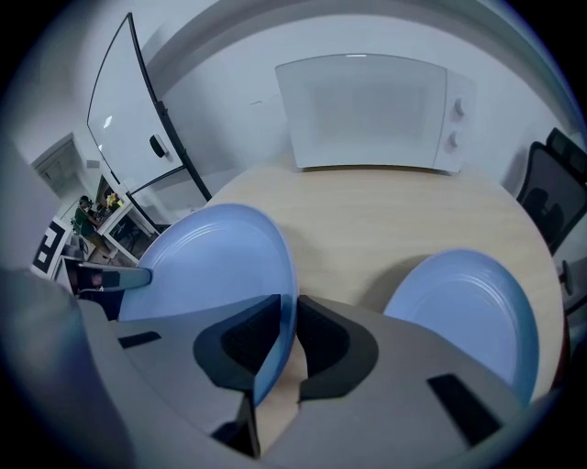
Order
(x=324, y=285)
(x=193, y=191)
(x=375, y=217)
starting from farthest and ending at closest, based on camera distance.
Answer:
(x=193, y=191) > (x=375, y=217) > (x=324, y=285)

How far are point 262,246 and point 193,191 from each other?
1283mm

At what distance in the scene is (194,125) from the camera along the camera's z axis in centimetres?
63.0

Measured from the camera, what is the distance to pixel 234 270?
154 millimetres

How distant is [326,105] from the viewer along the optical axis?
21.6cm

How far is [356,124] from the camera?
227 mm

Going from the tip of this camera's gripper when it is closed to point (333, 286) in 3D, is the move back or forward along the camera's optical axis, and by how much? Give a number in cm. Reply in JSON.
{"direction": "forward", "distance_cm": 4.0}

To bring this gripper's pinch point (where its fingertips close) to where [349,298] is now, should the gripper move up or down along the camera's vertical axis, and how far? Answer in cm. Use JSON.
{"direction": "down", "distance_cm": 2.0}

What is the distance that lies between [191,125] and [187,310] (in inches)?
41.14

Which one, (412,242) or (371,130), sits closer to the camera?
(412,242)

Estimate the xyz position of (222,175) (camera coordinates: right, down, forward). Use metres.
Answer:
(-0.486, -0.391, 0.884)

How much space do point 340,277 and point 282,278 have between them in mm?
69

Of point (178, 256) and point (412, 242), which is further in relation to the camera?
point (178, 256)

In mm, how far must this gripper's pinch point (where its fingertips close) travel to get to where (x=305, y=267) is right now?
70

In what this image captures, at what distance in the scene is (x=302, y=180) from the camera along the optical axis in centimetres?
32.5

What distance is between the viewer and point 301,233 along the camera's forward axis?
0.697ft

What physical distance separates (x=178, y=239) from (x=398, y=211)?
1.185 ft

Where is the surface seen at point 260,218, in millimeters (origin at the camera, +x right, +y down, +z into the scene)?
(-37, -14, 161)

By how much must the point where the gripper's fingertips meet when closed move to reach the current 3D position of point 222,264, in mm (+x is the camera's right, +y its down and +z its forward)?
(-79, -11, 54)

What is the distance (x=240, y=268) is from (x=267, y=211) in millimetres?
145

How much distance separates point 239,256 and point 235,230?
0.132ft

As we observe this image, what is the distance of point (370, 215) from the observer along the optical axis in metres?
0.204

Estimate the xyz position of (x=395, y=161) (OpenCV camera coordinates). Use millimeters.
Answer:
(243, -160, 256)

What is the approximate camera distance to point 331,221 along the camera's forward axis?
215mm

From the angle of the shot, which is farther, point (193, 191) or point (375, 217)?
point (193, 191)

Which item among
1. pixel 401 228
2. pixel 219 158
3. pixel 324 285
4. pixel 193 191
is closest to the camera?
pixel 324 285

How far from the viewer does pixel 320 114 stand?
0.231 meters
